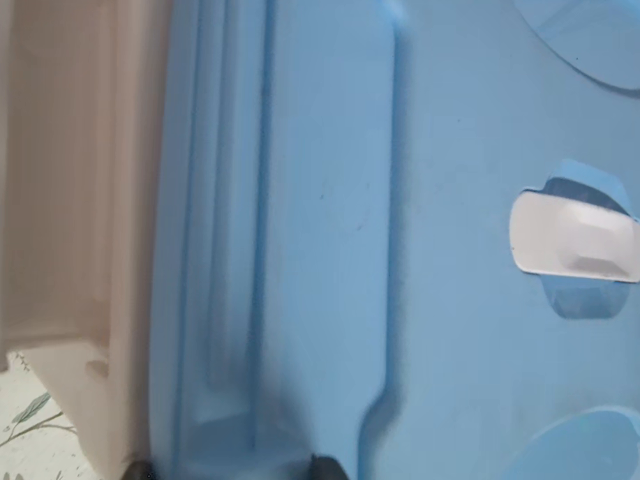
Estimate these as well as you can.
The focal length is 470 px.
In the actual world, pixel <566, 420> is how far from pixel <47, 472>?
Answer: 9.7 inches
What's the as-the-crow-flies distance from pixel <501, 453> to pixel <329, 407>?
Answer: 3.0 inches
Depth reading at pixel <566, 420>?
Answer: 7.4 inches
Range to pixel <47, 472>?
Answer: 9.5 inches
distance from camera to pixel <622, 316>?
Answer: 8.8 inches
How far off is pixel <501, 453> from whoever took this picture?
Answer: 6.3 inches
